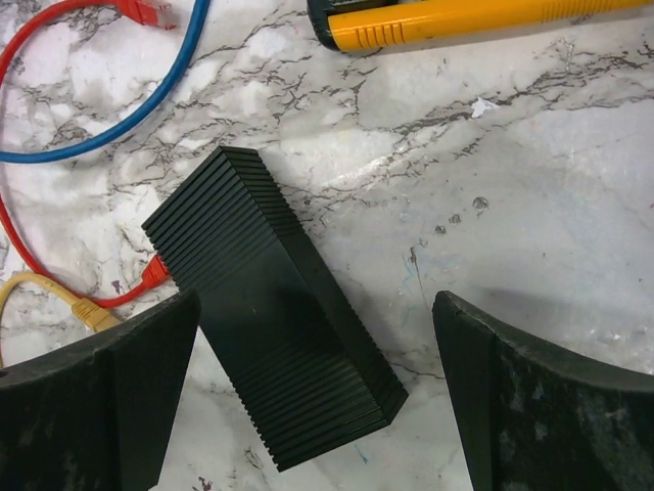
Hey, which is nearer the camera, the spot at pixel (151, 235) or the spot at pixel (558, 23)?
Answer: the spot at pixel (558, 23)
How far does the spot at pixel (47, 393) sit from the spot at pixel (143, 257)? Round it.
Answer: 19 cm
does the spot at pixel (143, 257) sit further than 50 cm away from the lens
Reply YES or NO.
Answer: NO
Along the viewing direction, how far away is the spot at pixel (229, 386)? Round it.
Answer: 23 cm
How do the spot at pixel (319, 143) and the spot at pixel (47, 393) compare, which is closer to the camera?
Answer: the spot at pixel (47, 393)
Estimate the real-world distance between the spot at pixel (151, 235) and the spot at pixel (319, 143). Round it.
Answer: 10 cm
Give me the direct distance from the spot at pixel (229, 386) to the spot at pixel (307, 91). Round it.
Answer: 16 cm
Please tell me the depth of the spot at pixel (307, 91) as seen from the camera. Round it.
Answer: 19 cm
